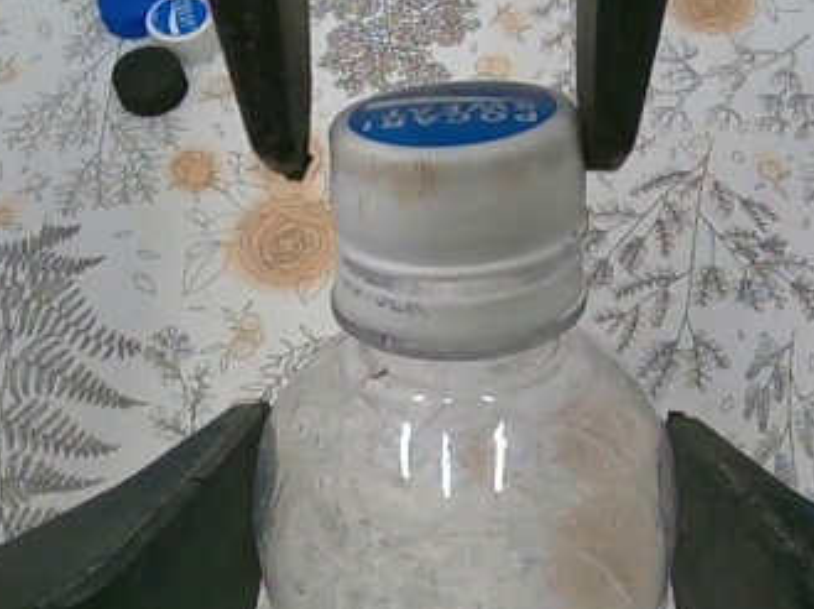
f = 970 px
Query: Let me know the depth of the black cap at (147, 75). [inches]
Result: 16.1 inches
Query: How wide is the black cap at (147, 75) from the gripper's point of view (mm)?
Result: 29 millimetres
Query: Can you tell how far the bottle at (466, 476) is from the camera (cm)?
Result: 11.6 centimetres
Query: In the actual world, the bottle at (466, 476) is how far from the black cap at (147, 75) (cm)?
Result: 34.4 centimetres
